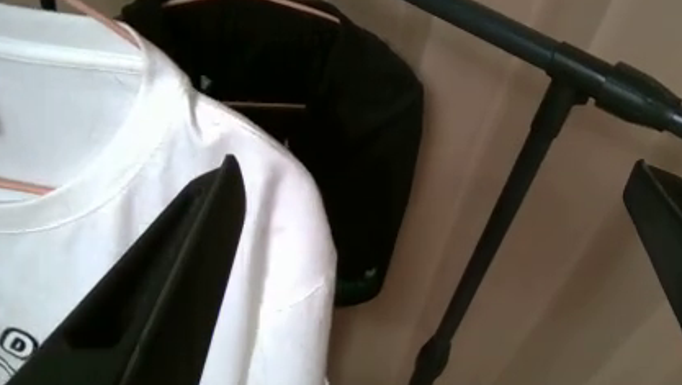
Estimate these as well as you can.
### What's the camera's distance to the spot at pixel (447, 53) in cm? A rough figure will do.
roughly 67 centimeters

### Does the spot at pixel (545, 9) appear deeper in the image than the spot at pixel (462, 184)?
no

### Distance of the spot at pixel (417, 122) from the lens in cm? A rough figure will do.
roughly 61 centimeters

### Which lies at the greater depth: the spot at pixel (566, 369) or the spot at pixel (365, 318)?
the spot at pixel (365, 318)

